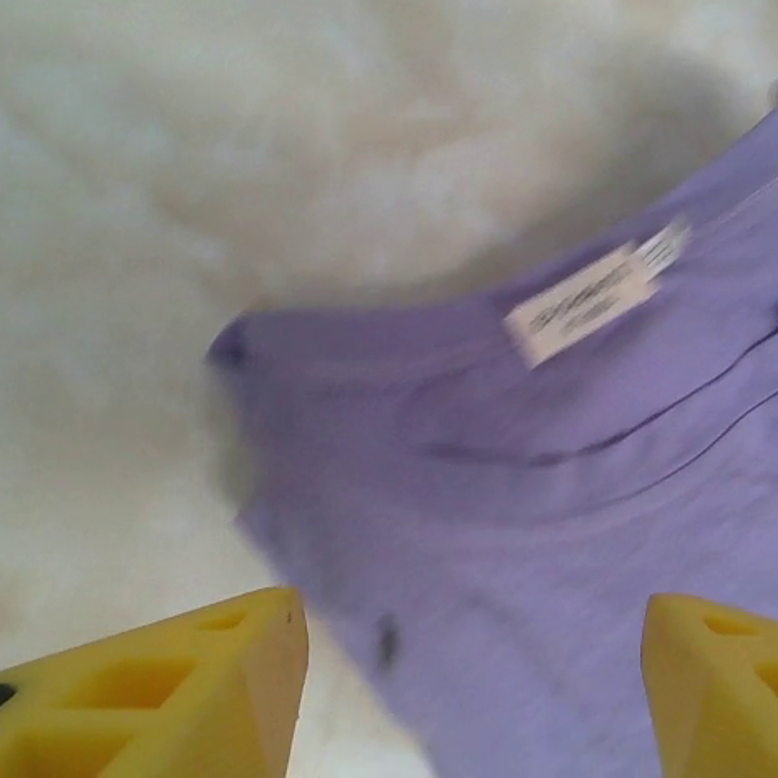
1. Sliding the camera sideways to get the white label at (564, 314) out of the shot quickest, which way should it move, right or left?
left
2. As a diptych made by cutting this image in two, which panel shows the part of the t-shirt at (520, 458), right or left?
right
